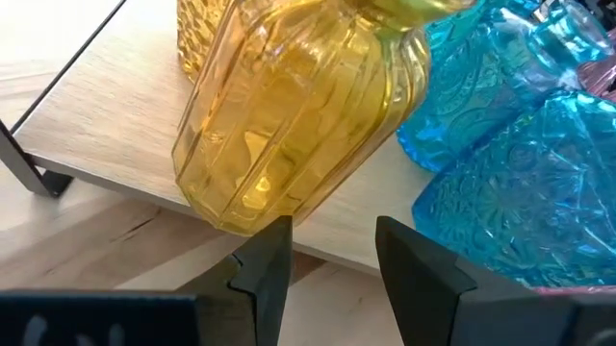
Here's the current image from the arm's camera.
Operator: How far should you strafe to line up with the yellow vase at column 311, row 85?
Robot: left: 1.0 centimetres
